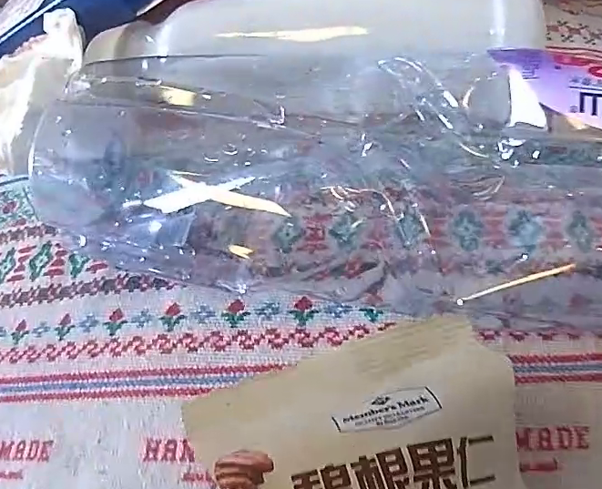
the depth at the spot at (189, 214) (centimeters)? Approx. 14.9 centimeters.
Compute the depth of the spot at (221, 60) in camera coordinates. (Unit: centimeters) Approx. 16.7 centimeters.
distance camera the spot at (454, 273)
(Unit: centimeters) Approx. 13.8 centimeters.
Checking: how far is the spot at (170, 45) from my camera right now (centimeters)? Approx. 18.6 centimeters.
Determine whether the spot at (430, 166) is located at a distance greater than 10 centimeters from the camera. Yes.
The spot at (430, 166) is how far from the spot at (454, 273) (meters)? Approx. 0.028 meters.
